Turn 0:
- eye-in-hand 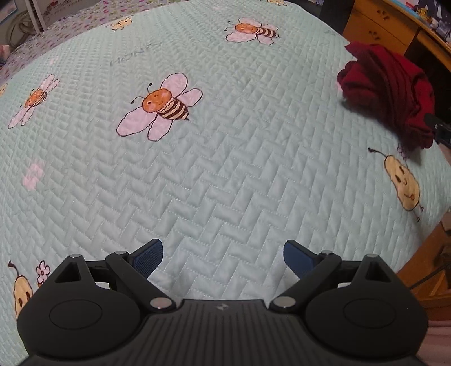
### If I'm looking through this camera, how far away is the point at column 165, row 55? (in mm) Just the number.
328

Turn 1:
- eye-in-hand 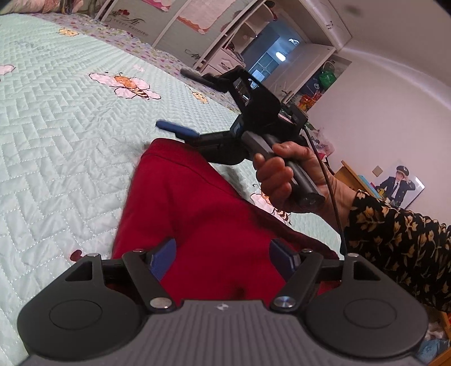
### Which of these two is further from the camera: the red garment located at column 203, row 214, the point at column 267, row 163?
point at column 267, row 163

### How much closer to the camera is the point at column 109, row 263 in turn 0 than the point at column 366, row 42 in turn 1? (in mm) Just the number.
1654

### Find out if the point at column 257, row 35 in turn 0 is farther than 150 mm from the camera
yes

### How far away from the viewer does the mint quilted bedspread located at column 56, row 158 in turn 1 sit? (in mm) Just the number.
148

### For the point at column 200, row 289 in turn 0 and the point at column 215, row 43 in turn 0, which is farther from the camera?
point at column 215, row 43 in turn 0

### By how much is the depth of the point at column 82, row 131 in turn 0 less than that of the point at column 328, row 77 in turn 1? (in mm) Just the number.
1882

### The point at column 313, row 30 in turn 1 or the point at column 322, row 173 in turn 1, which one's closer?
point at column 322, row 173 in turn 1

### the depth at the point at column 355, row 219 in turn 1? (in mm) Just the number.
274

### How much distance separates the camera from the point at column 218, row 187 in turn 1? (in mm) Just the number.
248

